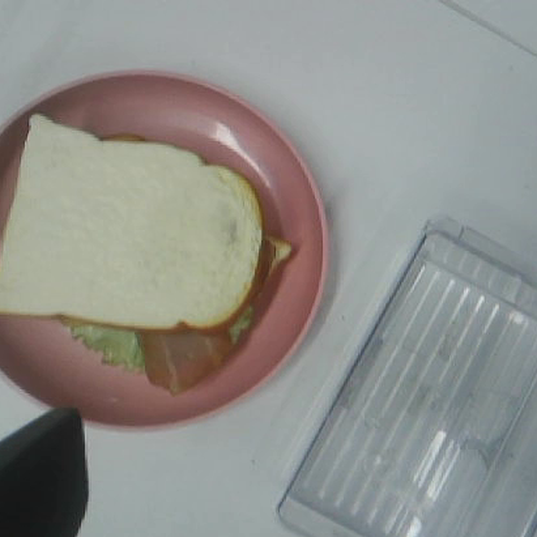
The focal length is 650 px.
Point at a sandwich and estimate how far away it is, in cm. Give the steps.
Location: (124, 242)
Edge pixels: (13, 196), (252, 304)
Apparent size = √((252 - 13)² + (304 - 196)²) = 262 px
True size ≈ 13.3 cm
Distance from the camera = focal length × true size / apparent size = 650 × 13.3 / 262 = 33.0 cm
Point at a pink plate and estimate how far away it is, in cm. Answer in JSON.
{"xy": [286, 182], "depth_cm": 39.3}
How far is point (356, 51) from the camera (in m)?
0.418
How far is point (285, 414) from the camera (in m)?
0.394
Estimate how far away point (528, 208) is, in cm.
42.5
